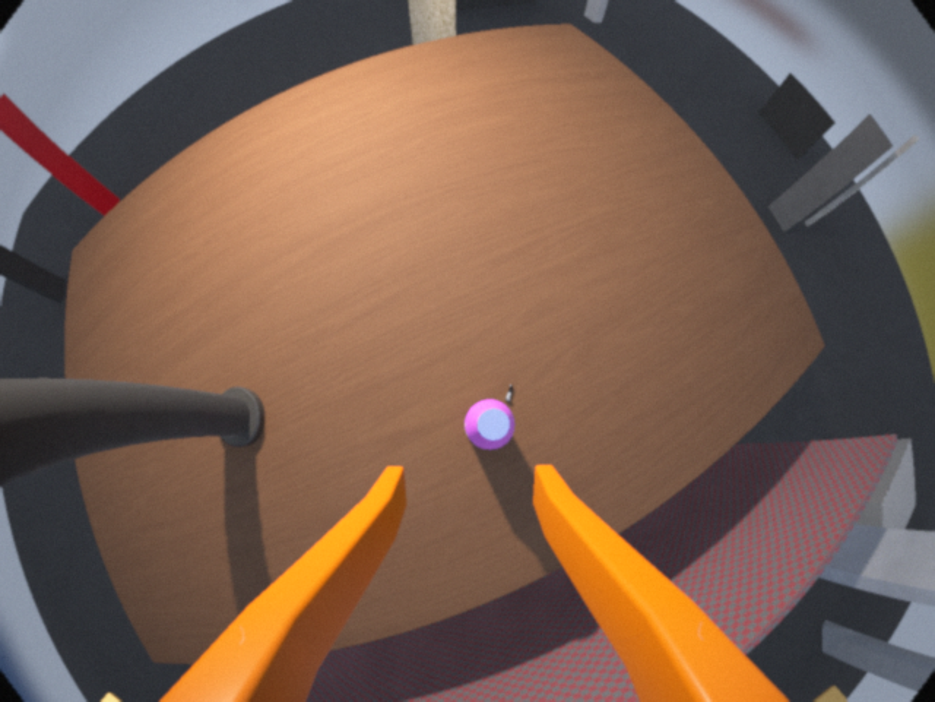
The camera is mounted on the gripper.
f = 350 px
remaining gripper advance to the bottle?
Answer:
Approx. 18.5 centimeters.
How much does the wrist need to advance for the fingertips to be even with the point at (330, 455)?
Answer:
Approx. 29.7 centimeters.
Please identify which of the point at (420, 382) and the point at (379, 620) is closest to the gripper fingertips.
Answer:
The point at (420, 382).
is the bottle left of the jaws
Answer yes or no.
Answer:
No.
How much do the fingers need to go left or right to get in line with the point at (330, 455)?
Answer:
Left: 18.9 centimeters.
